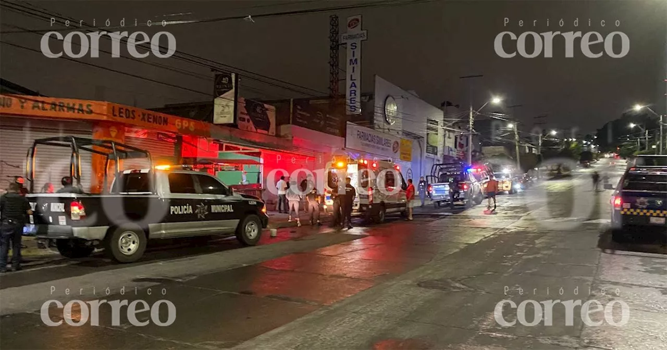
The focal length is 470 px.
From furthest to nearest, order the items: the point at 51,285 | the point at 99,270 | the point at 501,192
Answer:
the point at 501,192, the point at 99,270, the point at 51,285

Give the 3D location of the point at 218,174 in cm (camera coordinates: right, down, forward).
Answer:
(-537, -4, 2172)

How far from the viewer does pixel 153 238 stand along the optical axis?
10266 mm

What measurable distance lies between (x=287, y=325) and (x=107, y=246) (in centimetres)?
535

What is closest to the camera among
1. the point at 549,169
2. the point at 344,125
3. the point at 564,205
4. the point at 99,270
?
the point at 99,270

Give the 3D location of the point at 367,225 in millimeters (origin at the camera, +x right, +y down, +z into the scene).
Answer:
(1229, 1858, 17062)

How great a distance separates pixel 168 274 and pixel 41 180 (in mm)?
8884

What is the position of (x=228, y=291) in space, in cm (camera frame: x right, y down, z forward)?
(-164, 182, 729)

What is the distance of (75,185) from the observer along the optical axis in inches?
399

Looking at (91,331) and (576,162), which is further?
(576,162)

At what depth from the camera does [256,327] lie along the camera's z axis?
5.57 meters

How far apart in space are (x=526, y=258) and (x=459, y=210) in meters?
12.4

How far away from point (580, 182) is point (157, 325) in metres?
43.6

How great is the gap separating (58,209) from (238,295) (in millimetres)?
4393

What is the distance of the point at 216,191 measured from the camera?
1162 centimetres

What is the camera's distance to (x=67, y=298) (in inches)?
267

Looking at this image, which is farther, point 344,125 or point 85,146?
point 344,125

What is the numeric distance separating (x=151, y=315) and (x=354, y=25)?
24923 millimetres

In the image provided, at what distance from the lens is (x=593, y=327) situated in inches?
219

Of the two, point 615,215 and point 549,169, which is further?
point 549,169

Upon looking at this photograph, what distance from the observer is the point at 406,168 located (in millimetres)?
35844

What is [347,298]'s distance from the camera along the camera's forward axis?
6824mm

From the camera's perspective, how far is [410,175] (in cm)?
3547
